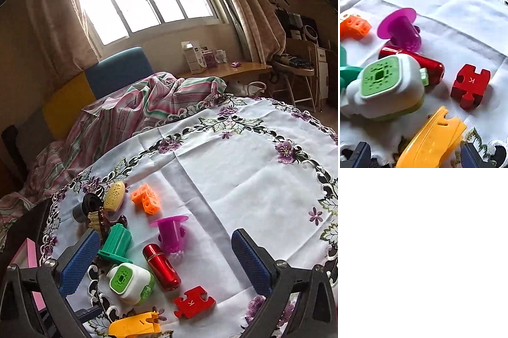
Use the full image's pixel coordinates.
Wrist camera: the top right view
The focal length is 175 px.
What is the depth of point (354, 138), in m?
0.150
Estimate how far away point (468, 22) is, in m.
0.254
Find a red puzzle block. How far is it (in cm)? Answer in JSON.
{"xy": [470, 84], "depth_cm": 16.3}
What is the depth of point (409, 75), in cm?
12.9
